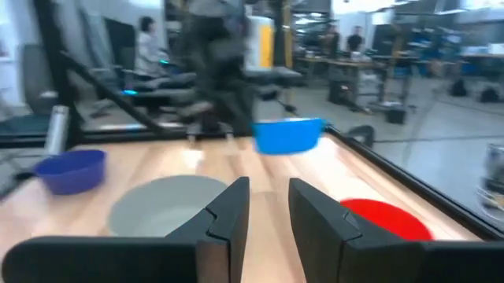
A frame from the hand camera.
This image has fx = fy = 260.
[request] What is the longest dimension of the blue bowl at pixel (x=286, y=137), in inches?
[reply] 3.8 inches
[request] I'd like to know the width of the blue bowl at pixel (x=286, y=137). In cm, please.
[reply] 4.8 centimeters
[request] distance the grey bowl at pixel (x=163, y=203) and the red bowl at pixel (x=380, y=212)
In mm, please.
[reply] 313 millimeters
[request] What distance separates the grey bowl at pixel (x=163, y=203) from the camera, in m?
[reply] 0.386 meters
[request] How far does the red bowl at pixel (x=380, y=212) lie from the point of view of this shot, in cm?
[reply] 34.9 centimeters
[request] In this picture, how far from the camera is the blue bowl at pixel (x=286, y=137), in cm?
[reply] 35.0 centimeters
